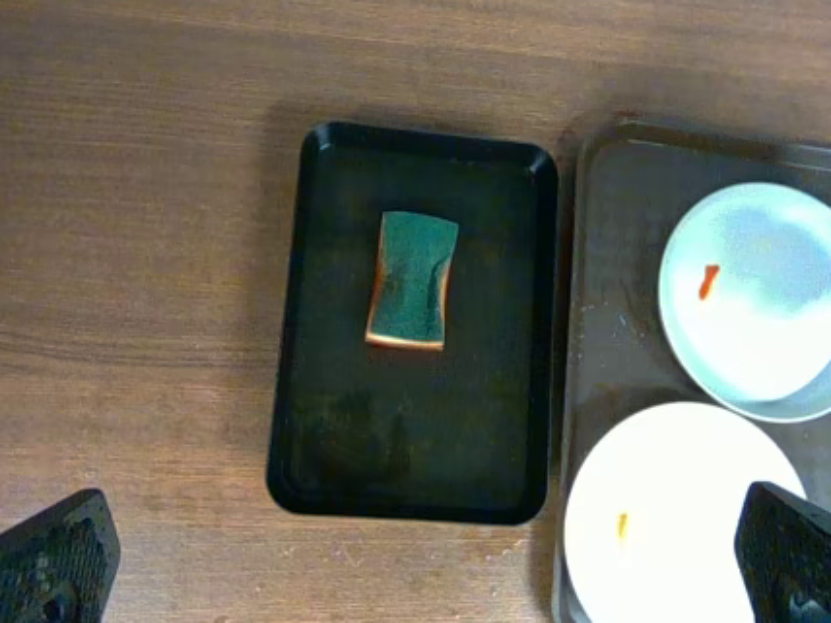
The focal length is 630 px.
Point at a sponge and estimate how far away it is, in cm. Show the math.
Position in the image: (418, 235)
Edge pixels: (403, 346), (419, 215)
Span in the image = sqrt((419 - 403)^2 + (346 - 215)^2) = 132 px
Physical span ≈ 9.8 cm
Depth = focal length * physical span / span in the image = 630 * 9.8 / 132 = 46.8 cm
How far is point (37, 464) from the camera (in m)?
0.426
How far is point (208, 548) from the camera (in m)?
0.430
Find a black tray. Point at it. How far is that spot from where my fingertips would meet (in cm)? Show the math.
Where the fingertips would meet: pixel (426, 520), depth ≈ 9.5 cm
Black tray: pixel (410, 439), depth ≈ 45.9 cm
Forward = object depth - fingertip depth = 45.9 - 9.5 = 36.4 cm
Right of the fingertips ≈ -1.5 cm
Down from the fingertips ≈ 6.9 cm
Straight-line distance = sqrt(forward^2 + right^2 + down^2) = sqrt(36.4^2 + (-1.5)^2 + 6.9^2) = 37.1 cm
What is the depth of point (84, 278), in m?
0.451
